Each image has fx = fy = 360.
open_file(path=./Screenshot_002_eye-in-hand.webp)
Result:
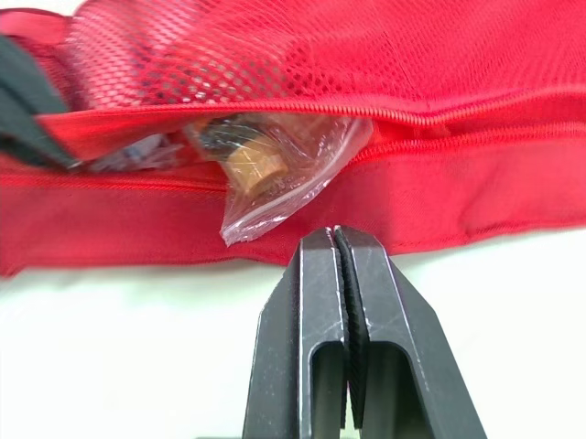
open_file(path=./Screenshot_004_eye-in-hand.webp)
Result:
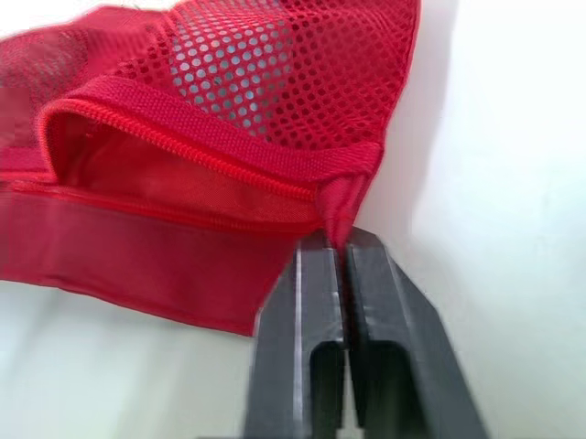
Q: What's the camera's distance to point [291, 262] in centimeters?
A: 7.1
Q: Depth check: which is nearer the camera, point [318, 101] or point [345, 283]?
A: point [345, 283]
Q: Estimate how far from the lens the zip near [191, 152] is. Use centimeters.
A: 9.9
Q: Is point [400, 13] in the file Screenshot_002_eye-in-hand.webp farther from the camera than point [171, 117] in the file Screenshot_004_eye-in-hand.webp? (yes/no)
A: yes
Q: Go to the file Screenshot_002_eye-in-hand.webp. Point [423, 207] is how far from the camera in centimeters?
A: 10.9
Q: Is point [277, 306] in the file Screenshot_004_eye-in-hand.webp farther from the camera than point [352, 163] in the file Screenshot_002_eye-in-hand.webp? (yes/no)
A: no
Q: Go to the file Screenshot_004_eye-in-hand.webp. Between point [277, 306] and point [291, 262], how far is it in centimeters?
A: 1.0
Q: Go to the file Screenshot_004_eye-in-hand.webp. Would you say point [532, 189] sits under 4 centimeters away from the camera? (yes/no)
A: no
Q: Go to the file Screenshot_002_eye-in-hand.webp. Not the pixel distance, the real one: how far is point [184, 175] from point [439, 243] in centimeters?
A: 8.5
